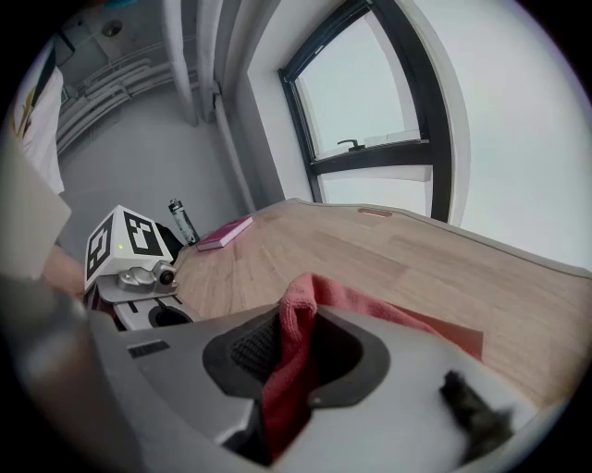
<question>Compute the depth of the surface at (261, 290) in camera coordinates.
[A] 814 millimetres
[B] 427 millimetres
[C] 1549 millimetres
[D] 225 millimetres</question>
<answer>D</answer>
<question>Calculate the distance from the surface at (365, 115) to the surface at (237, 207).
[A] 1259 millimetres
[B] 592 millimetres
[C] 863 millimetres
[D] 1836 millimetres</question>
<answer>D</answer>
<question>Between the surface at (350, 235) and the surface at (267, 162), how far is it?
[A] 2428 millimetres
[B] 1592 millimetres
[C] 1044 millimetres
[D] 685 millimetres</question>
<answer>C</answer>
<question>Distance, the surface at (215, 180) to the surface at (261, 290)?
[A] 820 millimetres
[B] 3101 millimetres
[C] 1278 millimetres
[D] 1990 millimetres</question>
<answer>D</answer>
<question>Is the surface at (365, 115) nearer the camera than the surface at (237, 207), or is it the reverse?
[A] the surface at (365, 115)
[B] the surface at (237, 207)</question>
<answer>A</answer>
